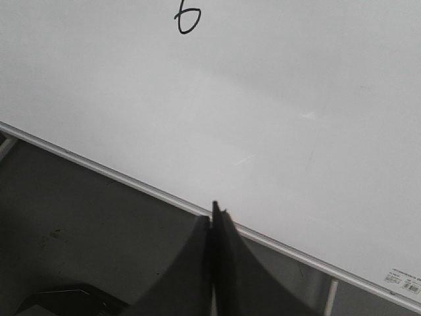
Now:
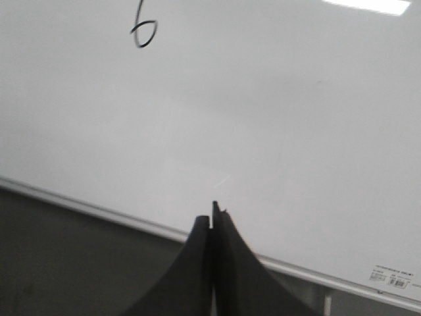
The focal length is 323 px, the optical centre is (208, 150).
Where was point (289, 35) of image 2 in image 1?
[336, 36]
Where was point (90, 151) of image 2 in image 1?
[124, 129]
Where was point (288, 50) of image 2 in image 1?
[334, 50]
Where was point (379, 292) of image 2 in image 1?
[391, 293]
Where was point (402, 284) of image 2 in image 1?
[416, 289]
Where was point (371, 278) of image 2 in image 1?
[386, 279]
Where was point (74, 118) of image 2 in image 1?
[111, 96]
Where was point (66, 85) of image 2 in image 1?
[106, 64]
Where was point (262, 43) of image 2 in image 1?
[307, 40]
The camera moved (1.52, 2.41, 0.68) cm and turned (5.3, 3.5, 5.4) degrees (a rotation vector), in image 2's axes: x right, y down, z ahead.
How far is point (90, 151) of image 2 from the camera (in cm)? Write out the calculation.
In image 1: (124, 129)
Lens distortion: small
Corrected for the turn = (124, 129) rotated by (-5.3, -3.5, -5.4) degrees = (102, 168)
Parallax in y = 168 - 151 = 17 px
Pixels from centre = 168 - 150 = 18 px
Depth = (focal length * move down - pixels from centre * move ahead) / parallax = (323 * 2.41 - 18 * 0.68) / 17 = (778.43 - 12.24) / 17 = 766.19 / 17 = 45.1 cm
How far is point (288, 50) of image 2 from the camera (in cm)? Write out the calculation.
In image 1: (334, 50)
Lens distortion: small
Corrected for the turn = (334, 50) rotated by (-5.3, -3.5, -5.4) degrees = (301, 74)
Parallax in y = 74 - 50 = 24 px
Pixels from centre = 74 - 150 = -76 px
Depth = (focal length * move down - pixels from centre * move ahead) / parallax = (323 * 2.41 - (-76) * 0.68) / 24 = (778.43 - (-51.68)) / 24 = 830.11 / 24 = 34.6 cm
